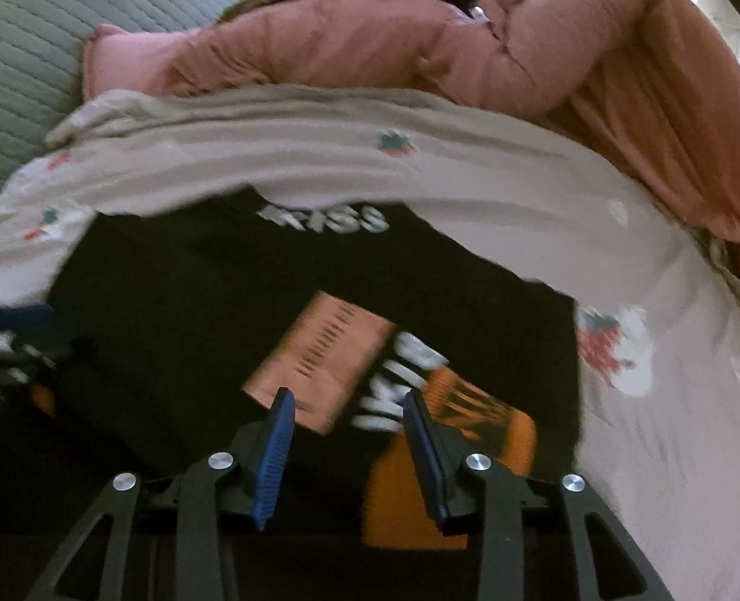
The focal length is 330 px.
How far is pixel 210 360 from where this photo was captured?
148mm

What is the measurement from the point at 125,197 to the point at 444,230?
322 mm

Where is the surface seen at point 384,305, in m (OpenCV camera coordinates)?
(0.008, 0.003, 0.187)

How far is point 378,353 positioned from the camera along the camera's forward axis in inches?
6.15

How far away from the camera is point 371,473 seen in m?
0.118

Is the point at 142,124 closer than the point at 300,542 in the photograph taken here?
No

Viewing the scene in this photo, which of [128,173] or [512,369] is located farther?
[128,173]

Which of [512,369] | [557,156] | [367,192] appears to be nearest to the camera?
[512,369]

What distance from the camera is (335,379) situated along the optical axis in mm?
148

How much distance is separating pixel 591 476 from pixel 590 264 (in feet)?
0.608

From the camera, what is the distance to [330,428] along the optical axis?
0.434ft

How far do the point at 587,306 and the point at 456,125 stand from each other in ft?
0.941

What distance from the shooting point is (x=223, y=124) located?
0.380 metres

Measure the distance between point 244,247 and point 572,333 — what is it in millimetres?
224

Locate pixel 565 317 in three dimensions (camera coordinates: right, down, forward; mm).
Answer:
(129, 10, 191)

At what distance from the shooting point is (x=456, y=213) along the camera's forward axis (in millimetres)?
264

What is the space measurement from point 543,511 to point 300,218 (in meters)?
0.230

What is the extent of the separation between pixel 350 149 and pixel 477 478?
0.332 meters

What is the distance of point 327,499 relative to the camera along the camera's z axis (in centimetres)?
11.1

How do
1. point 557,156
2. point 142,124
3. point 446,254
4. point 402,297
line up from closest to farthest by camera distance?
point 402,297
point 446,254
point 557,156
point 142,124

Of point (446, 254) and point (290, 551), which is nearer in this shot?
point (290, 551)

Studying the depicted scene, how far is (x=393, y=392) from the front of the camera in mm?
143

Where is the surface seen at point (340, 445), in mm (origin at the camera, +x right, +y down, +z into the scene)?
(-12, 60, 127)
